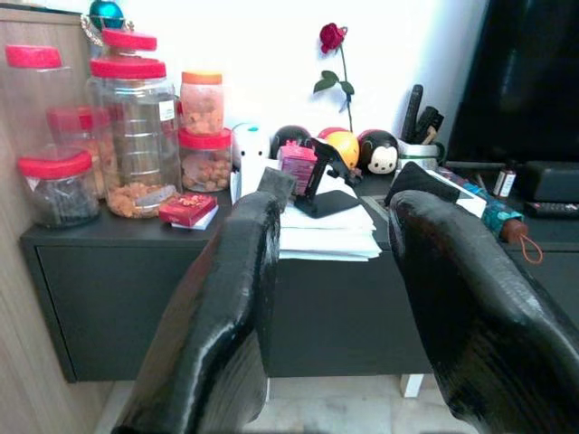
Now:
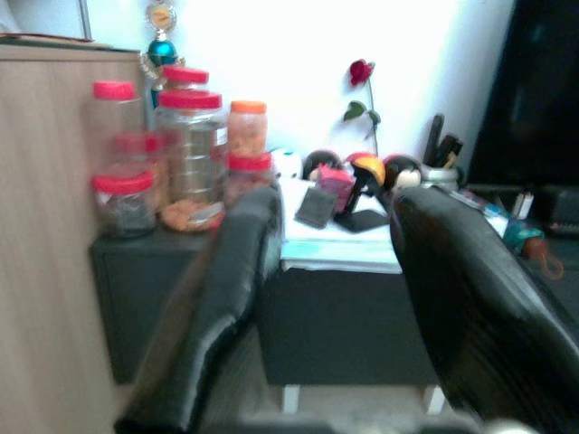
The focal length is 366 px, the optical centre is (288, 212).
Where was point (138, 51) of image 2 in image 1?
[80, 14]
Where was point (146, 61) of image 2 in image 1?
[88, 25]
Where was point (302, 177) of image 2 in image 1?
[270, 156]
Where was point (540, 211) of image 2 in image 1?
[522, 189]
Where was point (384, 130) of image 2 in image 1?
[357, 103]
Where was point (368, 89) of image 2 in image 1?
[341, 58]
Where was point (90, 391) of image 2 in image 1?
[29, 395]
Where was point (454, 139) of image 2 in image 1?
[434, 113]
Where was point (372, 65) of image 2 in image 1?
[344, 30]
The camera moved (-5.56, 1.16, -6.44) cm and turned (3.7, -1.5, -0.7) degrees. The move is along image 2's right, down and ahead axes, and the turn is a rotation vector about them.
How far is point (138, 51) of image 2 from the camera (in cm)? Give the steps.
Same point in image 1: (80, 14)
Lens distortion: small
Without the rotation = (80, 14) rotated by (-3.7, 1.5, 0.7) degrees = (101, 44)
Shift in x = 101 - 138 = -37 px
Pixels from centre = 101 - 288 = -187 px
Depth = (focal length · move right - pixels from centre · move ahead) / shift = (366 · (-5.56) - (-187) · (-6.44)) / (-37) = (-2034.96 - 1204.28) / (-37) = -3239.24 / (-37) = 87.5 cm
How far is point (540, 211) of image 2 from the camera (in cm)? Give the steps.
Same point in image 1: (522, 189)
Lens distortion: small
Without the rotation = (522, 189) rotated by (-3.7, 1.5, 0.7) degrees = (535, 215)
Shift in x = 535 - 540 = -5 px, too small to triangulate
Depth by eye ≈ 86.6 cm
